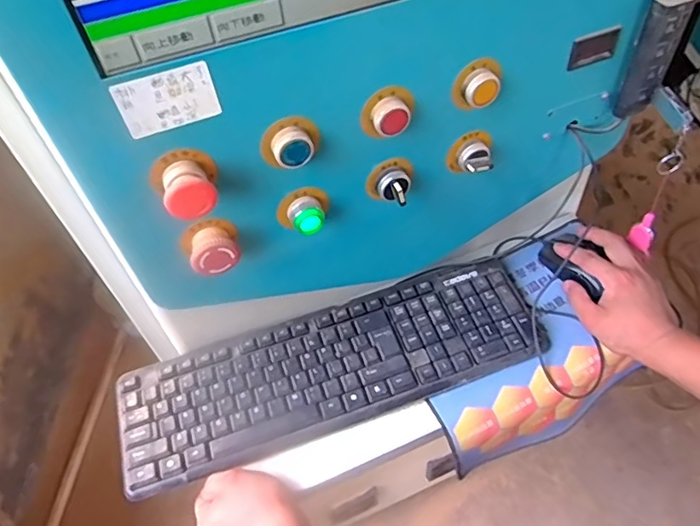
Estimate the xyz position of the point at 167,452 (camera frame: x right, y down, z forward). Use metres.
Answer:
(-0.176, 0.182, 0.541)

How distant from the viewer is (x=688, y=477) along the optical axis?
165.7 centimetres

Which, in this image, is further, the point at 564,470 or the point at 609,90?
the point at 564,470

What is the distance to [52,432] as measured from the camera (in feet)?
5.958

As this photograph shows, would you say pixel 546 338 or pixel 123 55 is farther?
pixel 546 338

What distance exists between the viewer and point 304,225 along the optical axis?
1.513ft

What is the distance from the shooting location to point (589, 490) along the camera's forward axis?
160.8 cm

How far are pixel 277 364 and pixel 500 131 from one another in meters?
0.341

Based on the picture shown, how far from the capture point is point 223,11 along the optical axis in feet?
1.090

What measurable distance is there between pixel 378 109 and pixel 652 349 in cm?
37.5

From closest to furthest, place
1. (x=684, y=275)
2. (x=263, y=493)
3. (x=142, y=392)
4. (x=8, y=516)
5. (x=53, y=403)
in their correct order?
1. (x=263, y=493)
2. (x=142, y=392)
3. (x=8, y=516)
4. (x=53, y=403)
5. (x=684, y=275)

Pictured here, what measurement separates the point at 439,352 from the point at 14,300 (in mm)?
1512

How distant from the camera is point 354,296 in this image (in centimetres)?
63.6

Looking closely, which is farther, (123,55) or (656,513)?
(656,513)

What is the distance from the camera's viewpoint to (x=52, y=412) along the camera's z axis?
1.829m

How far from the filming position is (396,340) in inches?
23.35

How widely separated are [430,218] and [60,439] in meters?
1.703

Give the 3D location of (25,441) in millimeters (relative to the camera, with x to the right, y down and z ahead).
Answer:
(-963, 529, 1679)

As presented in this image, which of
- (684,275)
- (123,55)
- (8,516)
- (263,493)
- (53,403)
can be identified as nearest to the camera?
(123,55)

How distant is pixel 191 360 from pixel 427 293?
269mm

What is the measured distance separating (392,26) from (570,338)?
1.247 feet

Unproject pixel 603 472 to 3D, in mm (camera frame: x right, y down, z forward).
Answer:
(760, 627, 1645)

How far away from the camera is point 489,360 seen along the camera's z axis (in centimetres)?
57.5
